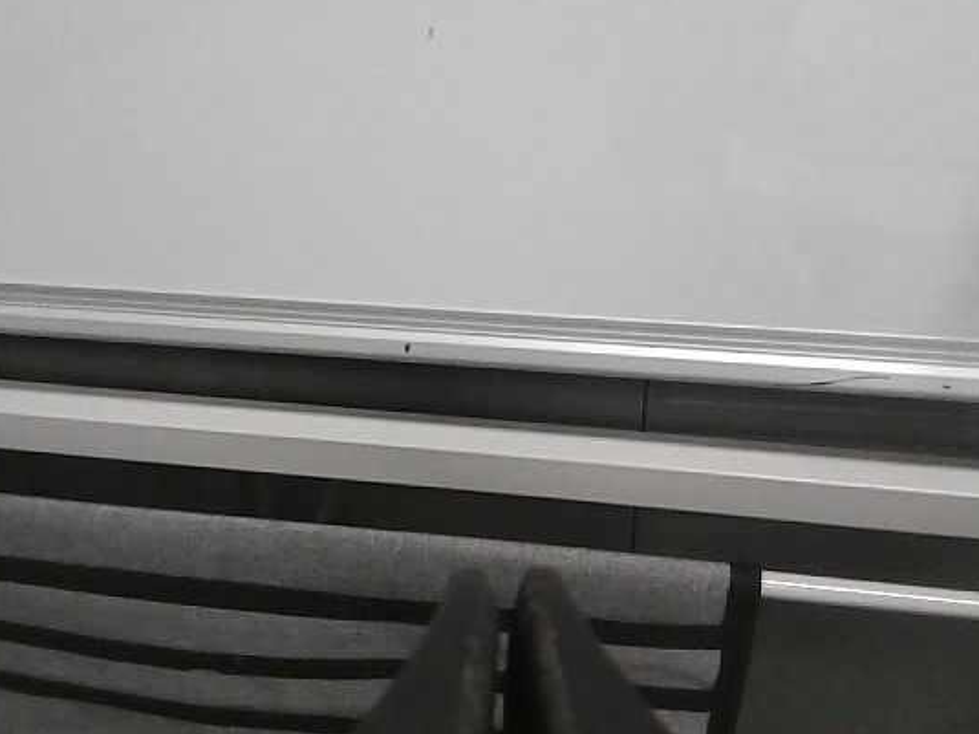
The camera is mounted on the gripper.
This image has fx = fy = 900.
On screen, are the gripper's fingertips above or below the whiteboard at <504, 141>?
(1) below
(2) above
1
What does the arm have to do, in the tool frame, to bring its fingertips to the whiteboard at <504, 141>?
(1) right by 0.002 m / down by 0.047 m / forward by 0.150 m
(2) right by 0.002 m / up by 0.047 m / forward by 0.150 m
2
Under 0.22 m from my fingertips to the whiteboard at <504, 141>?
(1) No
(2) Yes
2
